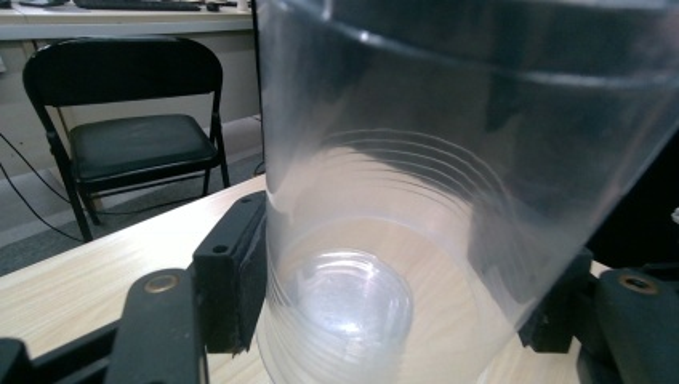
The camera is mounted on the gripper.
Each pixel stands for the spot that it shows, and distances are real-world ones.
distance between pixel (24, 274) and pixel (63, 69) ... 0.637 m
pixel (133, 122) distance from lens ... 1.183 m
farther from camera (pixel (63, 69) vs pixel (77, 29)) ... Pixel (77, 29)
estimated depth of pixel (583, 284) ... 0.072 m
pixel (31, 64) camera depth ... 0.738 m
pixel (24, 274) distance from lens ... 0.342 m
